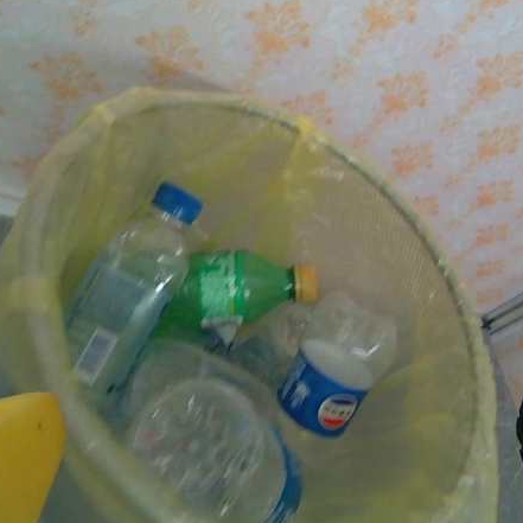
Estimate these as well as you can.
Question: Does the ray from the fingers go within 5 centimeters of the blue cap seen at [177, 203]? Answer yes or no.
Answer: no

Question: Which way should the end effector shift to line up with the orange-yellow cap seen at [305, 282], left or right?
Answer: With respect to the fingers, the orange-yellow cap seen at [305, 282] is located on the right.

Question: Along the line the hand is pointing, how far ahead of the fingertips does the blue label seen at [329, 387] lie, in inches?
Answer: Projected onto the approach axis, the distance from the fingertips to the blue label seen at [329, 387] comes to 6.5 inches.

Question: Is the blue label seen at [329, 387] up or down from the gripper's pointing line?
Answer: In the end effector's frame, pointing straight at the blue label seen at [329, 387] requires the gripper to move down.

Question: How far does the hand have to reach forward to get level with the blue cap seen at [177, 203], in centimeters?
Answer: Projected onto the approach axis, the distance from the fingertips to the blue cap seen at [177, 203] comes to 22.3 centimeters.

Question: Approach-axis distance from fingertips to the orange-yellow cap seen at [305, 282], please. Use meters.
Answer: The axial distance from the jaws to the orange-yellow cap seen at [305, 282] is 0.255 meters.

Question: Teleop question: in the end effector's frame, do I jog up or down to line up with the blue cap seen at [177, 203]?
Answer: In the gripper frame, pointing straight at the blue cap seen at [177, 203] requires the gripper to move down.

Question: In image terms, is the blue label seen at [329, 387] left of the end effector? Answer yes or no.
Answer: no

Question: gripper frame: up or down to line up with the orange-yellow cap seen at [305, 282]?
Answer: In the tool frame, pointing straight at the orange-yellow cap seen at [305, 282] requires the gripper to move down.

